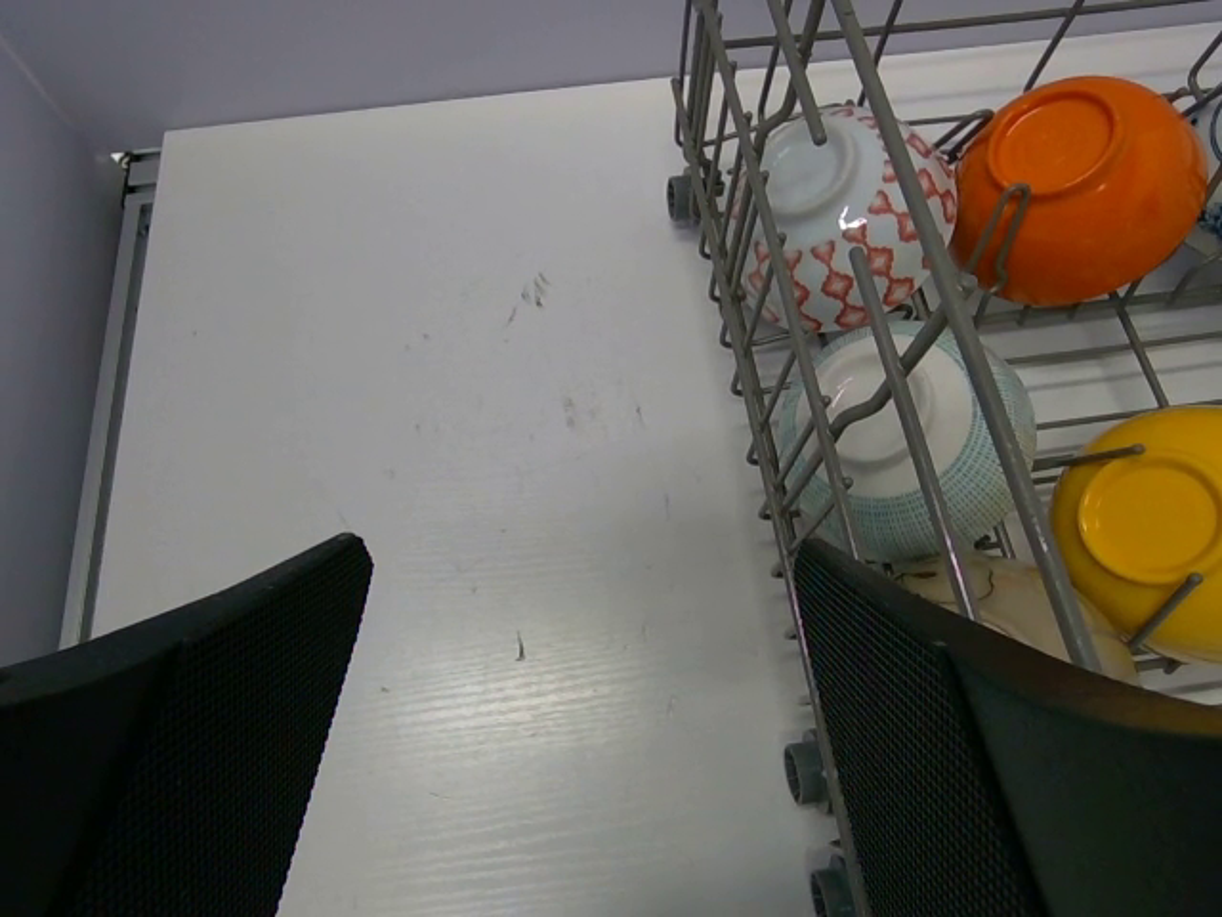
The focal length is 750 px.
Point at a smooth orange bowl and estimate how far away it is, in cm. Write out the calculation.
Pixel: (1110, 157)
Edges: (996, 115), (1150, 269)
Apparent span = sqrt((1150 - 996)**2 + (269 - 115)**2) = 218 px
True span ~ 10.3 cm
Distance from the camera = focal length * true span / apparent span = 750 * 10.3 / 218 = 35.4 cm
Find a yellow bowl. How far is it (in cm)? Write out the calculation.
Pixel: (1135, 516)
Edges: (1137, 417), (1137, 629)
Apparent span = 629 - 417 = 212 px
True span ~ 8.8 cm
Distance from the camera = focal length * true span / apparent span = 750 * 8.8 / 212 = 31.1 cm
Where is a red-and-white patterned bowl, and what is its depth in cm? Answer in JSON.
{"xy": [833, 191], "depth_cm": 33.1}
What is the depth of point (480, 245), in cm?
47.1
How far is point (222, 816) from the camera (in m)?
0.095
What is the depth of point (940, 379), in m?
0.298
